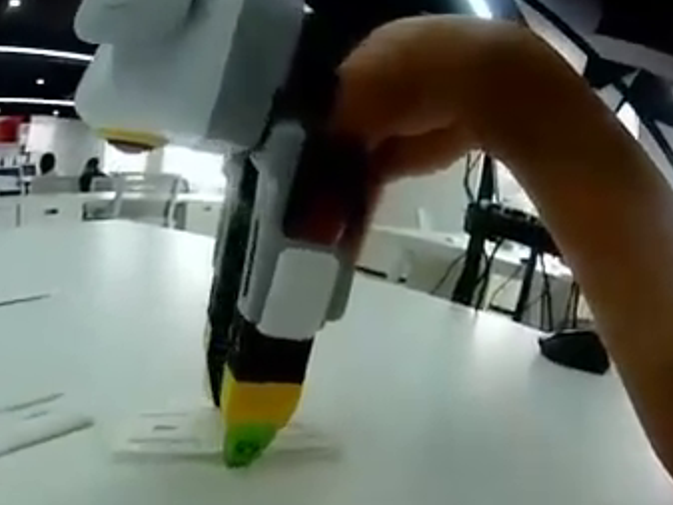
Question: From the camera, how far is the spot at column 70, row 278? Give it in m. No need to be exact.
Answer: 0.42 meters

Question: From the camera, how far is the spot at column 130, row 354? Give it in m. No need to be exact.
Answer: 0.25 meters

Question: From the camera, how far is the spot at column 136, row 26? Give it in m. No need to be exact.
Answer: 0.09 meters

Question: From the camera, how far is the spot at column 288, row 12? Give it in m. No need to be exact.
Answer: 0.10 meters

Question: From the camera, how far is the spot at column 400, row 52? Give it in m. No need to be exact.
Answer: 0.11 meters

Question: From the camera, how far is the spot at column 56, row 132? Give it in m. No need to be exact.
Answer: 4.83 meters

